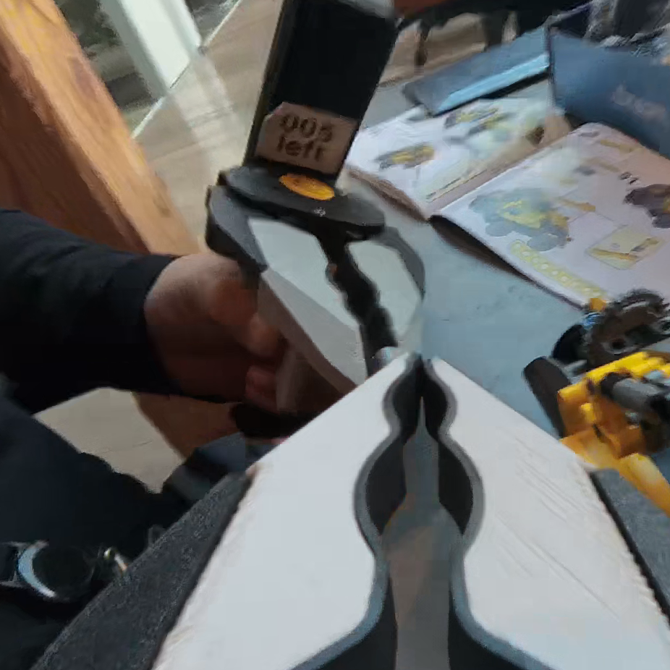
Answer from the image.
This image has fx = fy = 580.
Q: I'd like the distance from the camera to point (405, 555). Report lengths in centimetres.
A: 21.3 cm.
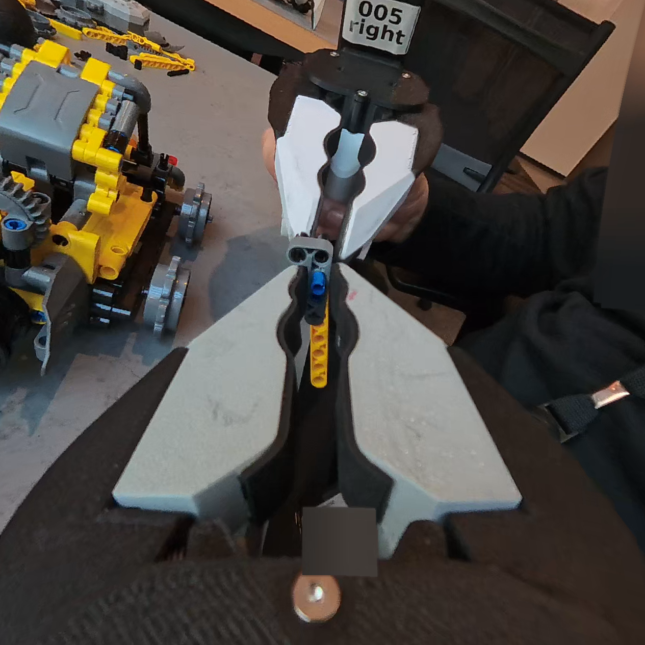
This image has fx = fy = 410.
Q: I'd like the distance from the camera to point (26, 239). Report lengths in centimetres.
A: 13.3 cm.
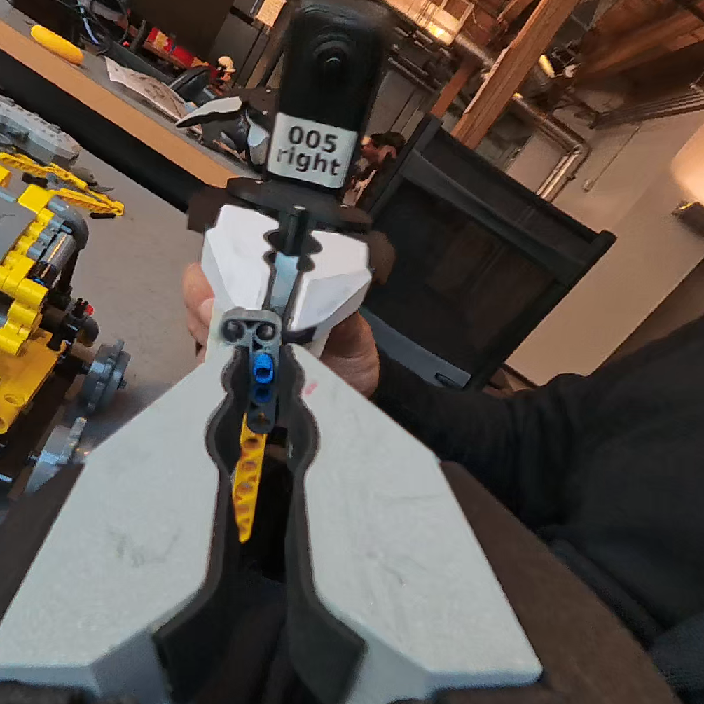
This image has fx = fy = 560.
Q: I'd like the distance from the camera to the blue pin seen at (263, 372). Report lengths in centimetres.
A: 13.8 cm.
